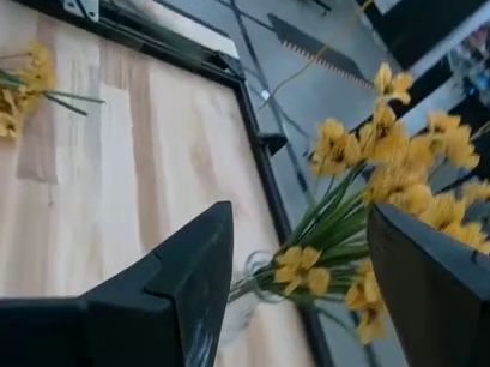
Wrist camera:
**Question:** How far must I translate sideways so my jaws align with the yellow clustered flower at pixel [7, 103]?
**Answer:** From here, 293 mm to the left.

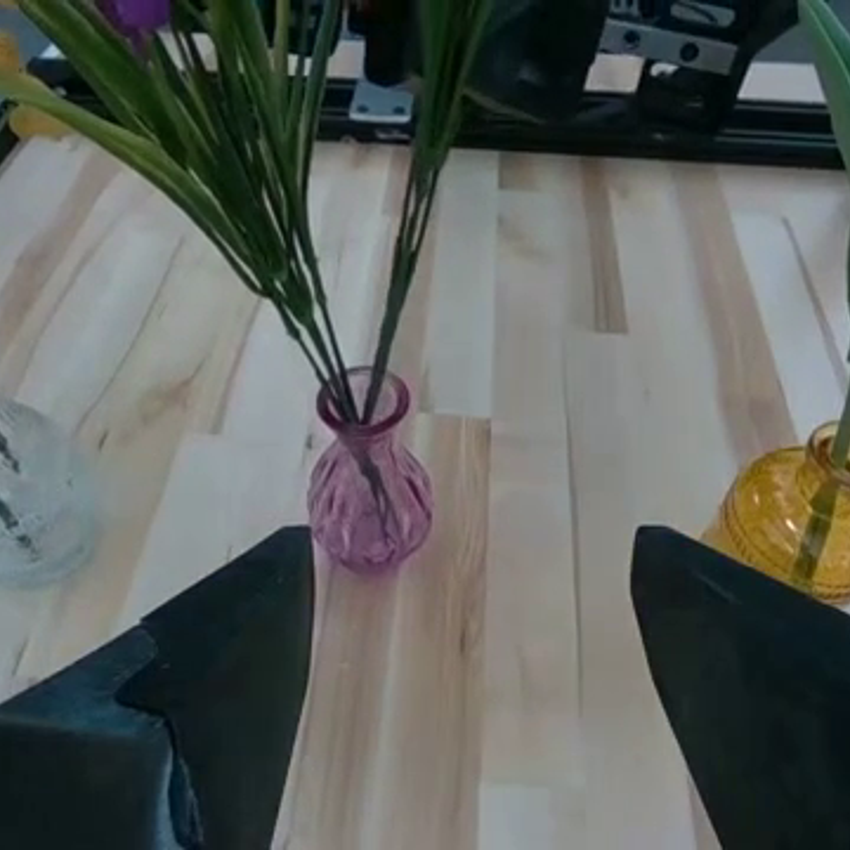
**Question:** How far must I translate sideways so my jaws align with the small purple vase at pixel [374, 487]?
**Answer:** From here, 24 mm to the left.

